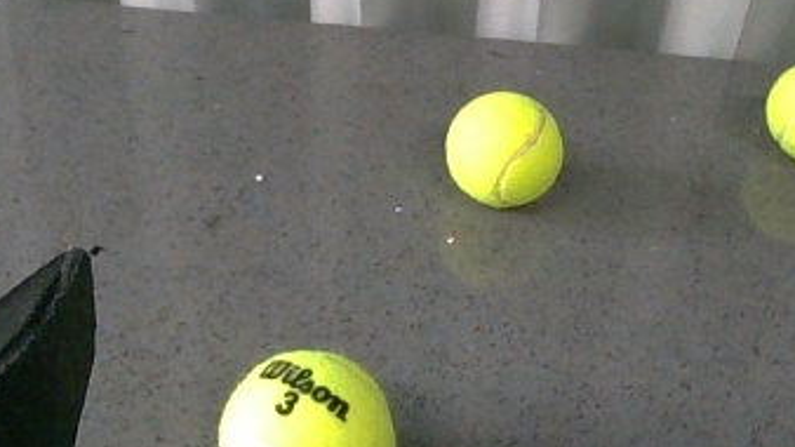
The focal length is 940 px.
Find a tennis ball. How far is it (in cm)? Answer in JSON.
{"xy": [304, 427], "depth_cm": 34.2}
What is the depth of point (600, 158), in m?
0.600
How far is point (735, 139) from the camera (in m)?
0.628
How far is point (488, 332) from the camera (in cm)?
46.5
